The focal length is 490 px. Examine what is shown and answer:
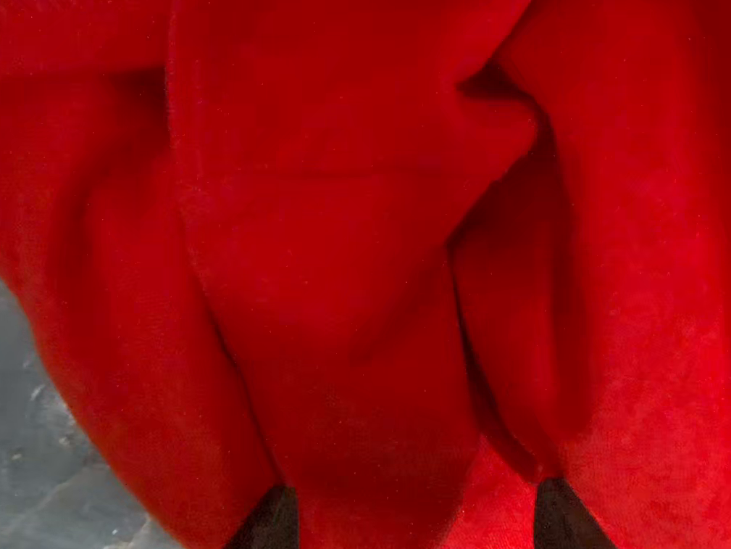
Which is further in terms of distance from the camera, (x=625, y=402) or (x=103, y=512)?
(x=103, y=512)

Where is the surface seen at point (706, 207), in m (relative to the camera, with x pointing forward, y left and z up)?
(0.074, -0.056, 0.010)

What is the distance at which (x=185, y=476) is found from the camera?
97 mm

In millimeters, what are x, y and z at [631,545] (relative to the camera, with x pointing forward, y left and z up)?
(99, -55, -52)

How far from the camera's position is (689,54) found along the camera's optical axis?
0.225 feet

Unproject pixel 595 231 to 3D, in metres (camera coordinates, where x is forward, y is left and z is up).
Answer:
(0.078, -0.039, 0.007)

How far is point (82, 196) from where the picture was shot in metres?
0.090

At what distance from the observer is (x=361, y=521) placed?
0.100 m

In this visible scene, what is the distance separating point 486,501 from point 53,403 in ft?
0.304

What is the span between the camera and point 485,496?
4.16 inches

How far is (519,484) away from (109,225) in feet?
0.311

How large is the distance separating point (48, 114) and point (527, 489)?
4.45 inches

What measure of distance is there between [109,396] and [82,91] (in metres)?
0.050

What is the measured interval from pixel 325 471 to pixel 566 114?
7.5cm

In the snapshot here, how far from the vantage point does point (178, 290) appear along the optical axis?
0.303ft

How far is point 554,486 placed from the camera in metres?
0.089

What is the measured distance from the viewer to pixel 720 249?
7.5cm

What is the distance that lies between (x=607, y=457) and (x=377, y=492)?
4.4 cm

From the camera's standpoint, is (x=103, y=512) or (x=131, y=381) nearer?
(x=131, y=381)

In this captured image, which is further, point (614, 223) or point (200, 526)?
point (200, 526)

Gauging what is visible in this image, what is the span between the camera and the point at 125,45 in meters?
0.081
